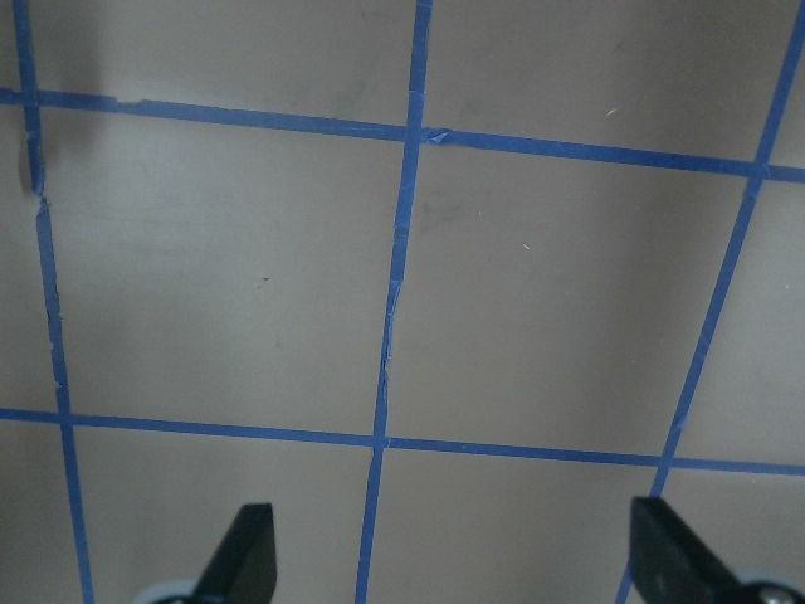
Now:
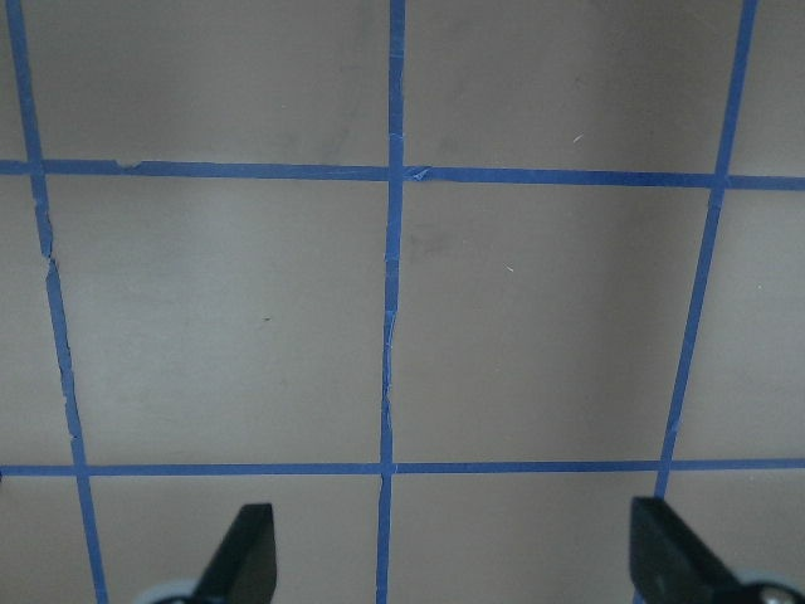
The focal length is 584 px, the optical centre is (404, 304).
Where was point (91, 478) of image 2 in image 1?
[75, 427]
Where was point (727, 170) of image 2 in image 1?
[768, 159]
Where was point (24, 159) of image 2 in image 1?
[18, 88]
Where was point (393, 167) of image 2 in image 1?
[410, 128]
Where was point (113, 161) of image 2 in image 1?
[112, 97]
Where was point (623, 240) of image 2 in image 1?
[648, 226]
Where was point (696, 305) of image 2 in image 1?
[717, 300]
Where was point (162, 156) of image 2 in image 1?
[165, 96]
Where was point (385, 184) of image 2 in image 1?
[401, 145]
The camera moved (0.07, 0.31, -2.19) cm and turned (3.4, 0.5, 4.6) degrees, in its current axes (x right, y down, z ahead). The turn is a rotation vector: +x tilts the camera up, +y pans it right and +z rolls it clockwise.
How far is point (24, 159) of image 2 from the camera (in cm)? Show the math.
Same point in image 1: (18, 88)
Lens distortion: small
With the camera's turn undone = (18, 88) rotated by (-3.4, -0.5, -4.6) degrees = (3, 157)
Shift in x = 3 - 24 = -21 px
Pixels from centre = 3 - 404 = -401 px
Depth = (focal length × move right - pixels from centre × move ahead) / shift = (584 × 0.07 - (-401) × (-2.19)) / (-21) = (40.88 - 878.19) / (-21) = -837.31 / (-21) = 39.9 cm
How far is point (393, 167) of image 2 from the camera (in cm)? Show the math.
Same point in image 1: (410, 128)
Lens distortion: small
With the camera's turn undone = (410, 128) rotated by (-3.4, -0.5, -4.6) degrees = (392, 165)
Shift in y = 165 - 167 = -2 px, too small to triangulate
Depth by eye ≈ 40.8 cm
